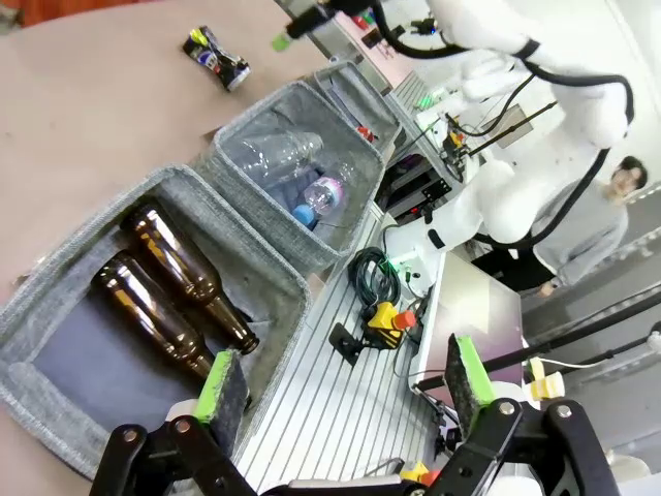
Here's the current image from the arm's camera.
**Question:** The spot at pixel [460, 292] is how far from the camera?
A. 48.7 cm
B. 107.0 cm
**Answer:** B

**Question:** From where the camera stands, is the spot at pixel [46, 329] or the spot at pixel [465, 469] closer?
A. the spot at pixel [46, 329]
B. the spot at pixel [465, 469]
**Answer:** B

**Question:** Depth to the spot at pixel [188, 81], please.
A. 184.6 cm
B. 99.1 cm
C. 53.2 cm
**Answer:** C

